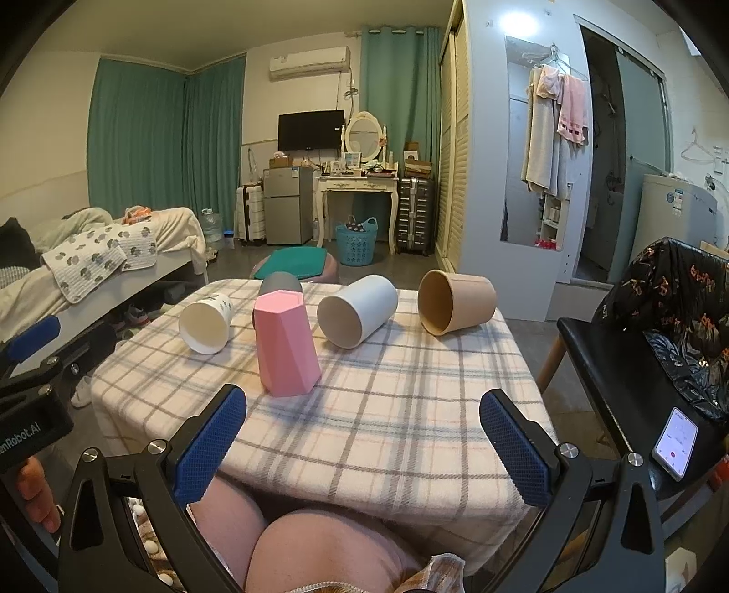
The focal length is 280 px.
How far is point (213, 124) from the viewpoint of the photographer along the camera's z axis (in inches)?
104.55

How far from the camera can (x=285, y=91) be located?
2.374m

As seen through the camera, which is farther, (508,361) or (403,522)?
(508,361)

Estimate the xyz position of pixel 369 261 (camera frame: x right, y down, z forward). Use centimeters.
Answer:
(4.1, -36.9, 228.0)

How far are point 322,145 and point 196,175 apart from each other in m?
1.868

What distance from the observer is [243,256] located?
2.518 meters

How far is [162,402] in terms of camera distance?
24.2 cm

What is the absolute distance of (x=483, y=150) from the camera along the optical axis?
1.121m

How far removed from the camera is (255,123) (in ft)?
8.508

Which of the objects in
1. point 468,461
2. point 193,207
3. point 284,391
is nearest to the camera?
point 468,461

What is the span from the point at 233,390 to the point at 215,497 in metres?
0.165

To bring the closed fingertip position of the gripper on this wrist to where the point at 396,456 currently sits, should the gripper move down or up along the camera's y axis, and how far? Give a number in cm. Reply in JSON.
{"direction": "down", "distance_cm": 8.9}

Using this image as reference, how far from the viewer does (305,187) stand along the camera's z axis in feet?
8.704

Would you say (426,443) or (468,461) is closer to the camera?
(468,461)

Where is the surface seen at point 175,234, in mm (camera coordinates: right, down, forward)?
(-1132, -432, 1367)

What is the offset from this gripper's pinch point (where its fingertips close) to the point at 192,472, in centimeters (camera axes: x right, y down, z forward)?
(-5.2, 1.3, -6.7)

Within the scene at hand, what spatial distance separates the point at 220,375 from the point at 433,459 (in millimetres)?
250

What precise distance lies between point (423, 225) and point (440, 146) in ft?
2.790

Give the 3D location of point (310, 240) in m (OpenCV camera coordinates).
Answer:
(-0.592, -0.722, 2.974)

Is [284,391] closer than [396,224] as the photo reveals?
Yes

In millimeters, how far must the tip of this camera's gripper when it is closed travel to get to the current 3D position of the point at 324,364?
206

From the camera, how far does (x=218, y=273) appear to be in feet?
6.910

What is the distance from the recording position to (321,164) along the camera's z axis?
269.7 centimetres

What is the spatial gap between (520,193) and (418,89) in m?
1.902

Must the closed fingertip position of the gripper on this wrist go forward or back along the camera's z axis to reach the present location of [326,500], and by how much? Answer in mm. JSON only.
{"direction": "forward", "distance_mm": 50}

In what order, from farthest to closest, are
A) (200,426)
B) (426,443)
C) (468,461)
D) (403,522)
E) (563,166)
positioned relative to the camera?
(563,166) → (426,443) → (468,461) → (403,522) → (200,426)

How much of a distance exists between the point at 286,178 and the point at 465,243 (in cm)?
195.9
